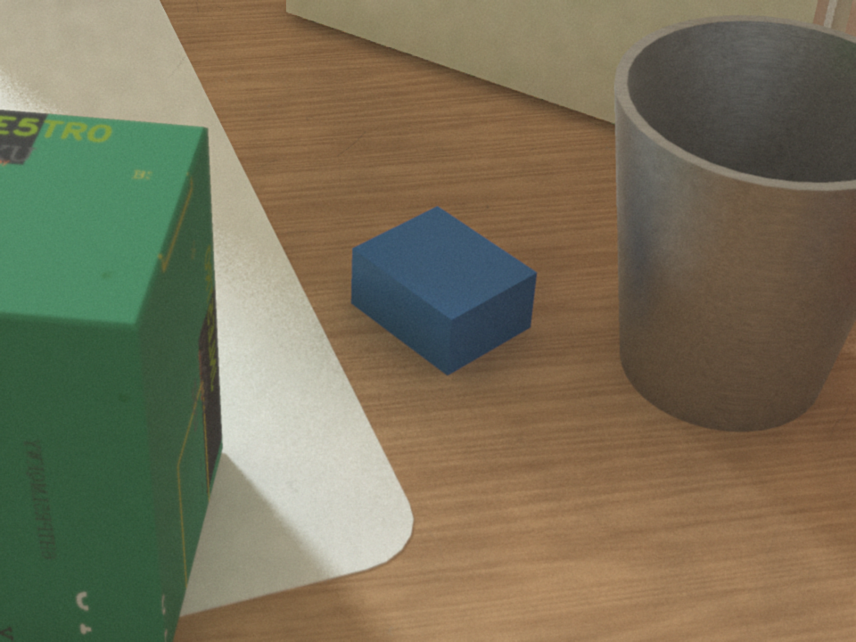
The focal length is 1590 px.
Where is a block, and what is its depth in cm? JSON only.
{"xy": [442, 289], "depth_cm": 42.5}
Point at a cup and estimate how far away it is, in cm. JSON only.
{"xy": [727, 240], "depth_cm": 36.9}
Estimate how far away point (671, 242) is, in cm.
38.0
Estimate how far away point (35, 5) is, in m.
0.570
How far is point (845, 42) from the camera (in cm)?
40.7
